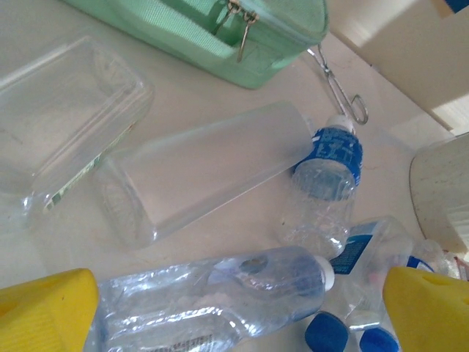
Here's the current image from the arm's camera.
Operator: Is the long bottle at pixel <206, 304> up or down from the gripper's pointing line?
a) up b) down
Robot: b
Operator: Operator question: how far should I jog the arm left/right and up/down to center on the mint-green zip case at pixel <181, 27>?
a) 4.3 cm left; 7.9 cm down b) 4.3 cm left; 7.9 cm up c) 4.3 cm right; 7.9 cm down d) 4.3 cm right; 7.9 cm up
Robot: b
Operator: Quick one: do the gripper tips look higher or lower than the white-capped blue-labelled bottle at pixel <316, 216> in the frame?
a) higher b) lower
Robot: b
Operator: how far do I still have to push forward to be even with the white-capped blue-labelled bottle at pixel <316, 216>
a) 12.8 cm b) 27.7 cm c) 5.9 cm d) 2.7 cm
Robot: a
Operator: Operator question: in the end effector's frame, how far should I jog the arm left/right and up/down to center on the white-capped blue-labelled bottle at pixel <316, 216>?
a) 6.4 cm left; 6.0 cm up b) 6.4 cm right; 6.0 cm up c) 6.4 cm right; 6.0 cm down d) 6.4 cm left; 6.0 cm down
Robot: c
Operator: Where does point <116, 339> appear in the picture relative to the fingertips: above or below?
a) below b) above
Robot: a
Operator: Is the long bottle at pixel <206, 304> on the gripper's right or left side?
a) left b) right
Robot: a
